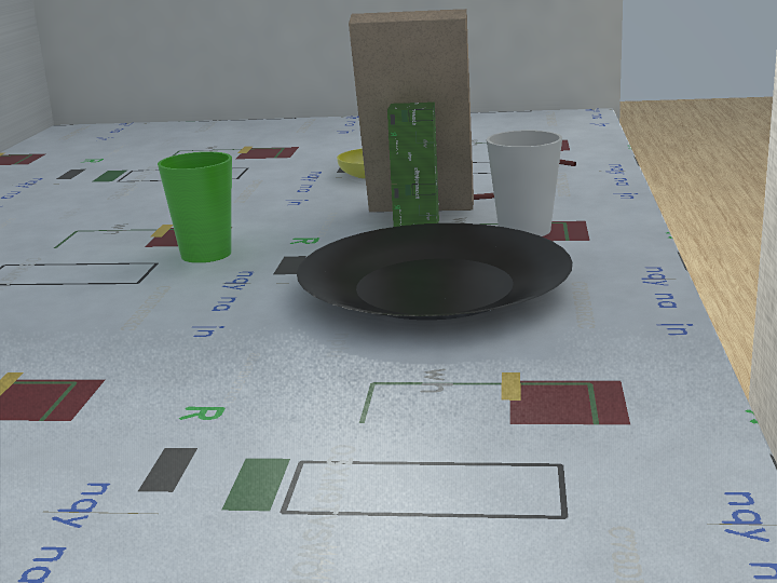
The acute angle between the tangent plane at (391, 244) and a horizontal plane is 24 deg.
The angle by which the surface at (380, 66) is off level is 74 deg.
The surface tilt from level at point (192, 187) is 84 deg.
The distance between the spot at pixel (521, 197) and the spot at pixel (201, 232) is 32 centimetres.
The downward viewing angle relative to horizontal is 21 deg.
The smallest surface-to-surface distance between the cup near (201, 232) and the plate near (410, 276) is 11 centimetres.
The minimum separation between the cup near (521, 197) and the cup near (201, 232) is 26 centimetres.
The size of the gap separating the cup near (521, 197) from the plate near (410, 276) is 3 centimetres.
